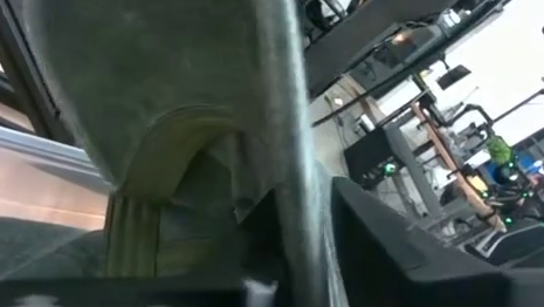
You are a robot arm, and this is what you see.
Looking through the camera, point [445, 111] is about 4239 mm away.
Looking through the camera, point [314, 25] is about 4843 mm away.
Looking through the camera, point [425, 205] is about 3294 mm away.
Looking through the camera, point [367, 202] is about 87 mm away.
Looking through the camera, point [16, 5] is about 279 mm away.
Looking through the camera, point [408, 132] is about 4163 mm away.
